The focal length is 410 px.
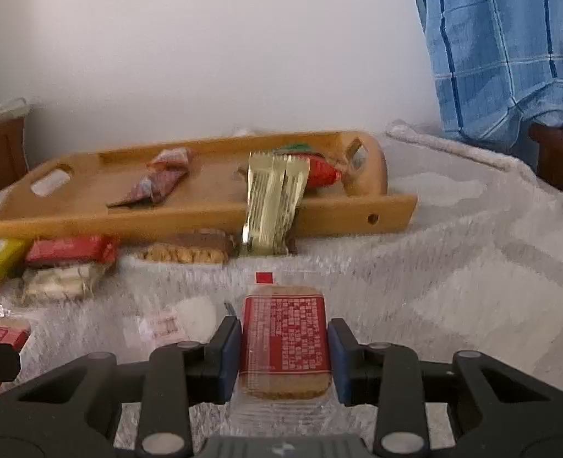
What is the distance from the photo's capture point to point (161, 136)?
76.0cm

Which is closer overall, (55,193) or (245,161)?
(55,193)

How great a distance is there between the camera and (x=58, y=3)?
0.657 m

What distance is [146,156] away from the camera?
504 millimetres

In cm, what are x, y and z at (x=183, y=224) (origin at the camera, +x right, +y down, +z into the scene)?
(-6.8, -0.3, 28.0)

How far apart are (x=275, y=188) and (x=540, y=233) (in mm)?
205

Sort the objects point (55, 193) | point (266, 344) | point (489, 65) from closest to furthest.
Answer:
point (266, 344) < point (55, 193) < point (489, 65)

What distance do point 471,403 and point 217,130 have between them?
2.406 ft

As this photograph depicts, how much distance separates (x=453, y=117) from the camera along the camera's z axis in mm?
638

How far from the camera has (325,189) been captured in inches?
13.69

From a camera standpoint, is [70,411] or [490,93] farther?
[490,93]

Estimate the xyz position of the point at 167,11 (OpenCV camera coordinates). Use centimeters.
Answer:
(-21.3, -40.1, 66.4)

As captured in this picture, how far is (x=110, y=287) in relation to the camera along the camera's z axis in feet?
0.814

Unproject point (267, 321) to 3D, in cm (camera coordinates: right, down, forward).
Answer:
(-0.5, 3.2, 13.8)

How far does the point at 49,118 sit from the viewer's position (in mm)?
755

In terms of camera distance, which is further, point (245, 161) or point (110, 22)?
point (110, 22)

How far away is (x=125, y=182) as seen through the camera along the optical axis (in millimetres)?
418

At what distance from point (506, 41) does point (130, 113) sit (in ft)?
2.271

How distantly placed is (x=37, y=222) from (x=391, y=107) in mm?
616

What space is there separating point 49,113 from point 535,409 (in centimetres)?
92.3

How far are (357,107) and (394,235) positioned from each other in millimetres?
491

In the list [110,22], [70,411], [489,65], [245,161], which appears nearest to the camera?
[70,411]

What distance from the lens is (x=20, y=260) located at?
27.1 cm
